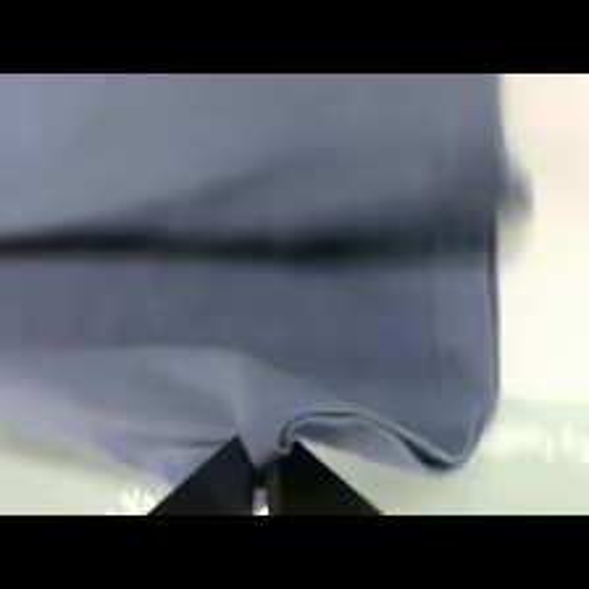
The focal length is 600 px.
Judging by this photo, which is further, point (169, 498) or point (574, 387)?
point (574, 387)

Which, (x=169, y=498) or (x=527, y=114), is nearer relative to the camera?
(x=169, y=498)

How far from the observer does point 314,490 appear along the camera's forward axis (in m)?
0.143

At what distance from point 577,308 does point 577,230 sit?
0.027 metres

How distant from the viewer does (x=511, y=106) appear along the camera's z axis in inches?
7.60

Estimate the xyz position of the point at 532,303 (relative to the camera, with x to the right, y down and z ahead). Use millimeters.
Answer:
(96, -8, 209)

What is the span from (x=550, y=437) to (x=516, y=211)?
0.277 feet

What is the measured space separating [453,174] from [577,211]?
0.138 ft

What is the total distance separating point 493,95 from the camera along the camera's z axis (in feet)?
0.640

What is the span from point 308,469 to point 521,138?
127 mm

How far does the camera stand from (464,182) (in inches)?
8.36

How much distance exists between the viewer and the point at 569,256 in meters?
0.198

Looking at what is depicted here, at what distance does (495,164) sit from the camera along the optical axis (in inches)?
7.99

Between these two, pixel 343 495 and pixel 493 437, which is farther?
pixel 493 437

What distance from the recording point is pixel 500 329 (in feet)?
0.717

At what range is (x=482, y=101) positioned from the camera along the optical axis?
198 mm

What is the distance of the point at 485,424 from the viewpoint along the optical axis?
0.239m

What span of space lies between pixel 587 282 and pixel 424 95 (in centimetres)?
8.3

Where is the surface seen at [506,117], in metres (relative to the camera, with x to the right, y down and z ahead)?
(0.081, -0.068, 0.195)

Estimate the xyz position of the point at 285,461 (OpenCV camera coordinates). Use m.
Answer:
(0.008, 0.036, 0.163)
